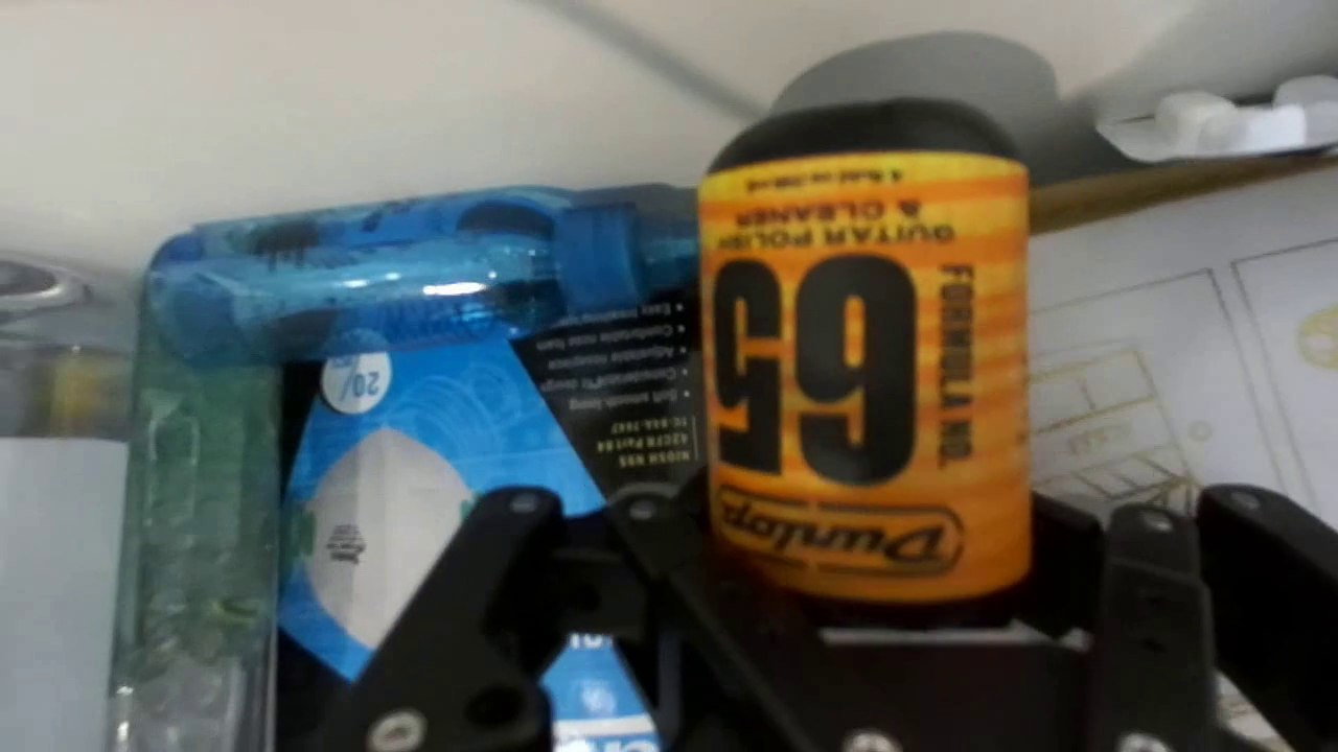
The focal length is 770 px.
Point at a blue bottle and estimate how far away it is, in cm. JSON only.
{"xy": [462, 267], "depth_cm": 15.7}
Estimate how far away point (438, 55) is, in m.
0.119
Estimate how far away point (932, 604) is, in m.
0.110
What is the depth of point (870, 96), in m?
0.136
